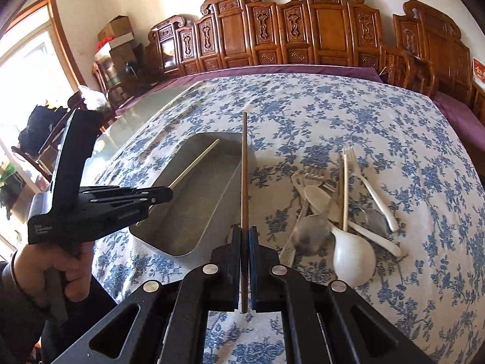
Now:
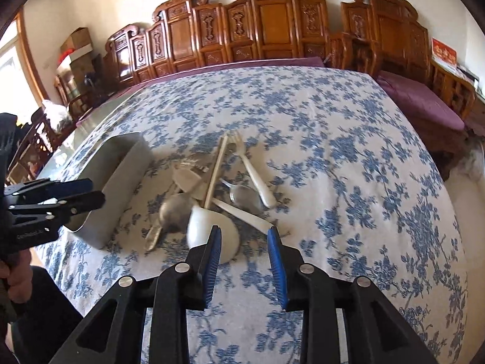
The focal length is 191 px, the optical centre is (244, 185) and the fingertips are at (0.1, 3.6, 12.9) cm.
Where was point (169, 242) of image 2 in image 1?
[305, 266]
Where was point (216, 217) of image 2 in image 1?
[362, 242]
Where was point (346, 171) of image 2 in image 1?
[436, 200]
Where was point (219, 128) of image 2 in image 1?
[324, 141]
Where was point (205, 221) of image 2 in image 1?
[355, 246]
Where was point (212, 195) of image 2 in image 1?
[347, 217]
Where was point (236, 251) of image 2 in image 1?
[373, 272]
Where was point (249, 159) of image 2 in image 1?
[367, 181]
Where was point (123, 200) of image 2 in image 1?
[231, 213]
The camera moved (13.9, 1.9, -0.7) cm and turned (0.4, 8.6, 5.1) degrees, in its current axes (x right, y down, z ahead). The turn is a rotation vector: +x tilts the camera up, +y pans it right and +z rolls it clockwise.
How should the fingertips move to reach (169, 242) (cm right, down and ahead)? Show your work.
Same point in image 1: (305, 266)
Lens distortion: too large to triangulate
Depth by eye ≈ 21.1 cm
Right of the camera ≈ -9.1 cm
Down from the camera ≈ 6.9 cm
From the fingertips = (right, down, depth) − fingertips = (-9.1, 6.9, 21.1) − (0.1, 3.6, 12.9) = (-9.2, 3.3, 8.2) cm
Between the fingers? no
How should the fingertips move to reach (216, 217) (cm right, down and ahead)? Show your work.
Same point in image 1: (362, 242)
Lens distortion: too large to triangulate
Depth by eye ≈ 19.9 cm
Right of the camera = (x − centre x) × depth / focal length = (216 − 244) × 19.9 / 191 = -2.9 cm
Down from the camera = (y − centre y) × depth / focal length = (217 − 185) × 19.9 / 191 = 3.3 cm
From the fingertips = (right, down, depth) − fingertips = (-2.9, 3.3, 19.9) − (0.1, 3.6, 12.9) = (-3.0, -0.3, 7.0) cm
Between the fingers? no
